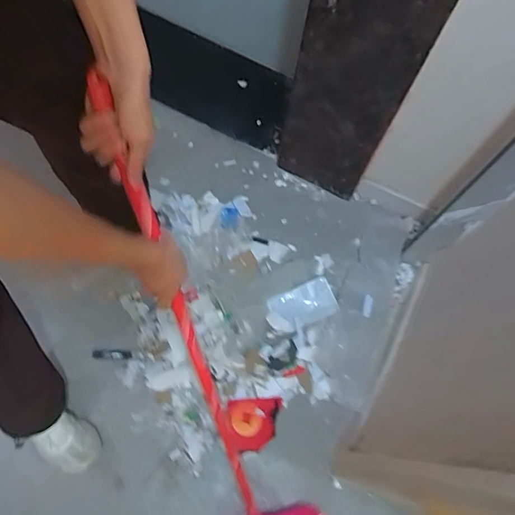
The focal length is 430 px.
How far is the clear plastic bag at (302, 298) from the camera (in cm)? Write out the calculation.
Endpoints: (268, 310), (329, 284)
True span ≈ 17.5 cm
Span in the image = √((329 − 268)² + (310 − 284)²) = 66 px
Distance = focal length × true span ÷ span in the image = 430 × 17.5 ÷ 66 = 114.0 cm
